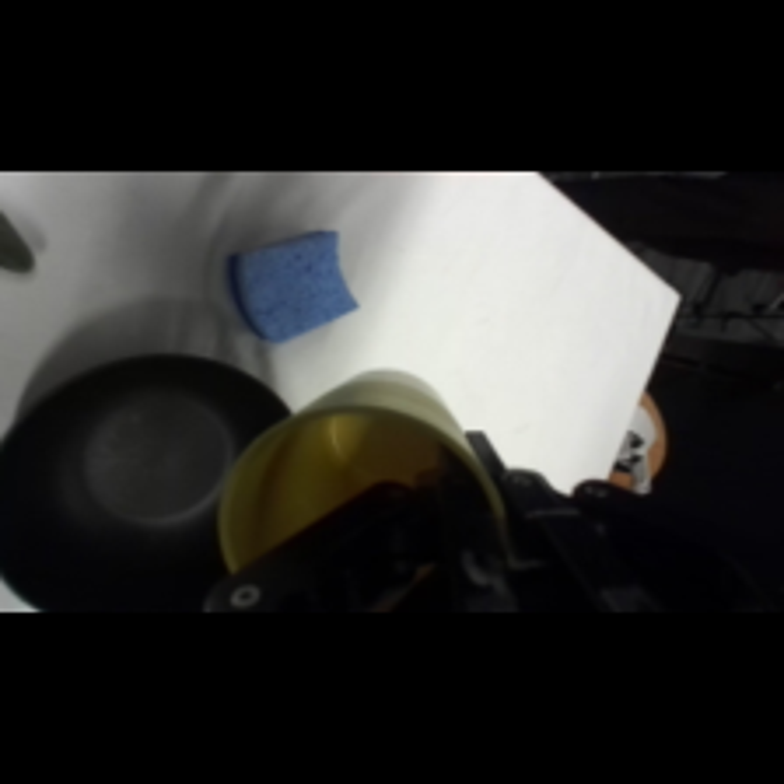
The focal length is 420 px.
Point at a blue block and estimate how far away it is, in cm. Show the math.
Position in the image: (288, 288)
Endpoints: (238, 305), (342, 274)
Size in the image = √((342 - 238)² + (305 - 274)²) = 109 px
True size ≈ 7.2 cm
Depth = focal length × true size / size in the image = 420 × 7.2 / 109 = 27.7 cm
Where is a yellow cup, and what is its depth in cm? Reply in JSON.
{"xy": [372, 428], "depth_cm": 18.5}
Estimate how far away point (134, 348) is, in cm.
27.4
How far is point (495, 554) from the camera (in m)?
0.084
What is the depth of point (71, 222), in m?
0.243
